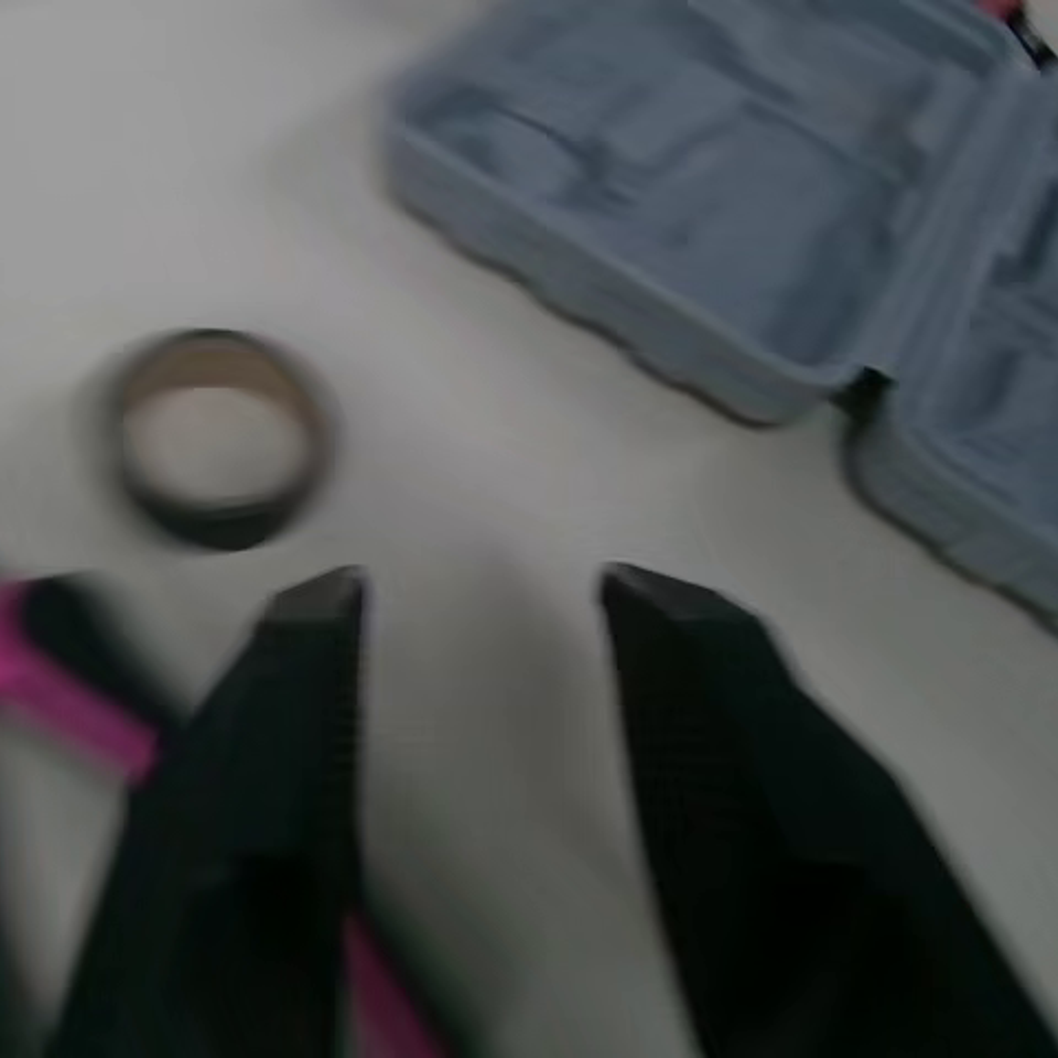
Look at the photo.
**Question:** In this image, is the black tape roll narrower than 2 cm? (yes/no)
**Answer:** No.

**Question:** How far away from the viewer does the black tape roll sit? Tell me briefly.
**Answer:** Maybe 16.7 cm.

